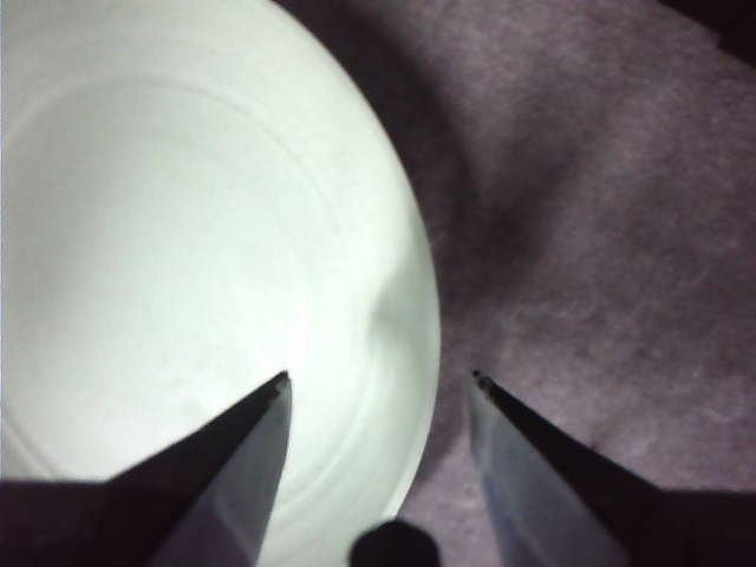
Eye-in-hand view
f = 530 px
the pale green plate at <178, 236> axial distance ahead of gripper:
0.049 m
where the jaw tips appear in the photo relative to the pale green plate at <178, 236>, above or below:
below
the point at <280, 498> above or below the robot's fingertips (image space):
below
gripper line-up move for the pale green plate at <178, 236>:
left: 0.066 m; up: 0.024 m
